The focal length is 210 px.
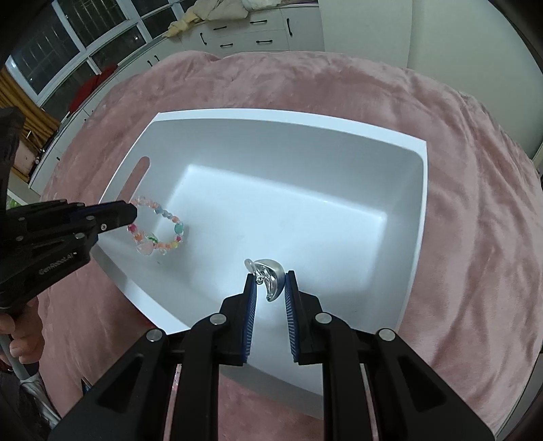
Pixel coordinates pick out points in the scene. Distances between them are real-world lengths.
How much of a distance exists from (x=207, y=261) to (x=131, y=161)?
0.153 m

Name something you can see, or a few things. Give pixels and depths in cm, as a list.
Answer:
- silver earring (270, 276): 11.8 cm

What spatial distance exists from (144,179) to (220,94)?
222 mm

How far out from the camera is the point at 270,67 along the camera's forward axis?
0.332 meters

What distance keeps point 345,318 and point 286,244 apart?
9.4 centimetres

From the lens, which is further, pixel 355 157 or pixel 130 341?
pixel 130 341

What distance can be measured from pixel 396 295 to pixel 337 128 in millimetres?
113

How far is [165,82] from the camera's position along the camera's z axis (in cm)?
40.1

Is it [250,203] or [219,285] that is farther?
[250,203]

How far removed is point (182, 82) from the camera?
38.0 centimetres

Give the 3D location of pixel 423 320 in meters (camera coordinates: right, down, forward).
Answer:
(0.140, 0.088, 0.140)

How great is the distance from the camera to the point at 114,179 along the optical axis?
0.186 meters

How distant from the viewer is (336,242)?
0.652 feet

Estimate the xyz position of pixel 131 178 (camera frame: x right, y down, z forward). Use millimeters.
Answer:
(-242, -81, 295)

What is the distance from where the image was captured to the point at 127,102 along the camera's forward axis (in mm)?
374

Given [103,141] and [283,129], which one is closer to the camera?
[283,129]

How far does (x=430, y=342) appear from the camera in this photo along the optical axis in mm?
129

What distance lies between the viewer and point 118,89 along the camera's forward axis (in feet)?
1.964
